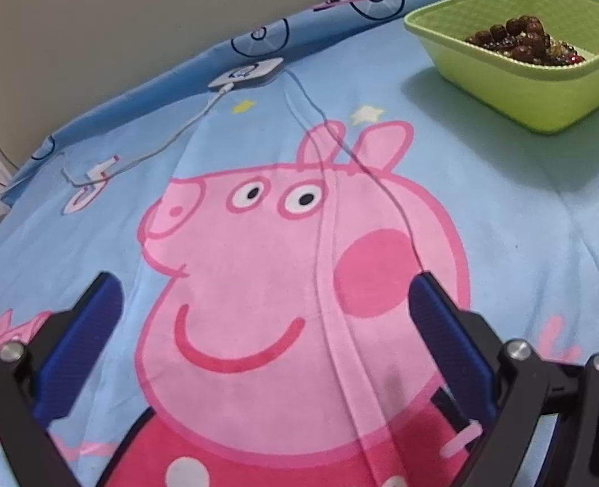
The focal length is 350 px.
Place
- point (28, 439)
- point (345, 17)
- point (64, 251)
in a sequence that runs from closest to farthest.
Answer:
point (28, 439)
point (64, 251)
point (345, 17)

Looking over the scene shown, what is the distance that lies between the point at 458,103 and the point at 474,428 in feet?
0.688

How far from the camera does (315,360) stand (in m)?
0.146

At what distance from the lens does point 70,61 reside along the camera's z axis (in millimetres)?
402

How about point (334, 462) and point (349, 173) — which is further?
point (349, 173)

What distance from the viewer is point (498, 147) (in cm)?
18.1

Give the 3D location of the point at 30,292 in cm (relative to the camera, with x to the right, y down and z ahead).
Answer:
(-24.5, 5.8, 25.6)

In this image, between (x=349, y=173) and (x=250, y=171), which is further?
(x=250, y=171)

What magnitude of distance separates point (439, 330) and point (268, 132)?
0.239 m

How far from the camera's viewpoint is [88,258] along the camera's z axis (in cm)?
25.8

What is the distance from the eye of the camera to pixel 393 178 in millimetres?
199

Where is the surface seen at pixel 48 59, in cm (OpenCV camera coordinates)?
(-39.5, -27.6, 39.3)

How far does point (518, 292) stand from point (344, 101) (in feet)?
0.692

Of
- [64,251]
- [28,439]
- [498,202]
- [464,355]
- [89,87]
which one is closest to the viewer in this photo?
[28,439]

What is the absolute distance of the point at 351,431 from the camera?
121 mm

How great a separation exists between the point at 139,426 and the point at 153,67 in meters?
0.460

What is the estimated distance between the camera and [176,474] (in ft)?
0.415

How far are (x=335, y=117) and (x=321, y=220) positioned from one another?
0.109m

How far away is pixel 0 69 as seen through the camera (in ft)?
1.272

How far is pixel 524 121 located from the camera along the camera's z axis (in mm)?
176

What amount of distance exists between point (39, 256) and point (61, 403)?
0.311 metres

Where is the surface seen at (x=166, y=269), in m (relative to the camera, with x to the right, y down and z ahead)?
(-0.086, 0.019, 0.218)

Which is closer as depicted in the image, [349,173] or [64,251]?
[349,173]
